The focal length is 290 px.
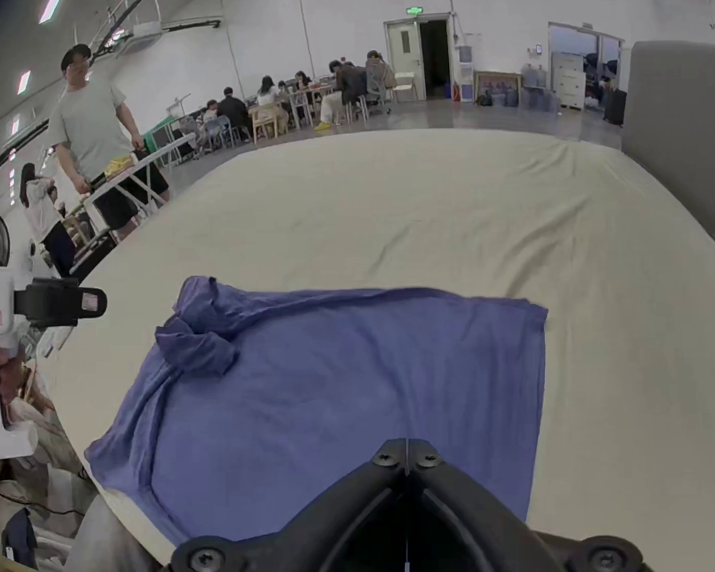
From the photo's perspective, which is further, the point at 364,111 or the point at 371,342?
the point at 364,111

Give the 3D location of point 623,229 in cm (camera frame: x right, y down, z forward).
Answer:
(50.2, -12.8, 39.1)

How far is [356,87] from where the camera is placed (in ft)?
13.257

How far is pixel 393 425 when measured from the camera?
0.246 m

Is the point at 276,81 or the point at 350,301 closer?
the point at 350,301

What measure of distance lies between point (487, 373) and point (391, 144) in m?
0.953

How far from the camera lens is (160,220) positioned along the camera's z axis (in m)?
1.010

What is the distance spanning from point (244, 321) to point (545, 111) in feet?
21.117

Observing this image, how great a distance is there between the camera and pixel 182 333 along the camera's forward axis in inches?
13.43

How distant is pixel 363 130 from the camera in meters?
3.902

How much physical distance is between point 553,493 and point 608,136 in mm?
5314

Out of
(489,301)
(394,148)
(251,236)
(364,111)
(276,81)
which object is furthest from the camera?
(276,81)

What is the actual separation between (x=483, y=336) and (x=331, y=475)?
0.215 meters

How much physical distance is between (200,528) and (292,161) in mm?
1140

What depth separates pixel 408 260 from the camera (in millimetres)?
430

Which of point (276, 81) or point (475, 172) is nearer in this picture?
point (475, 172)

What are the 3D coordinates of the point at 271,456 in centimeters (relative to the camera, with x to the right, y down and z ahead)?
(-9.1, 16.3, 24.7)

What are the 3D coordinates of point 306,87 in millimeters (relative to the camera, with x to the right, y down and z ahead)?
(-1057, -3639, 4573)

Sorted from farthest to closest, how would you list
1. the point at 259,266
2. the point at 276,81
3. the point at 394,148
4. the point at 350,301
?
the point at 276,81 → the point at 394,148 → the point at 259,266 → the point at 350,301

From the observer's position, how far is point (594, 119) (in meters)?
3.959

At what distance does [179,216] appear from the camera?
0.941m

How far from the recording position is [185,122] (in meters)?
5.505

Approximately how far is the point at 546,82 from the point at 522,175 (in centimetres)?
621.8
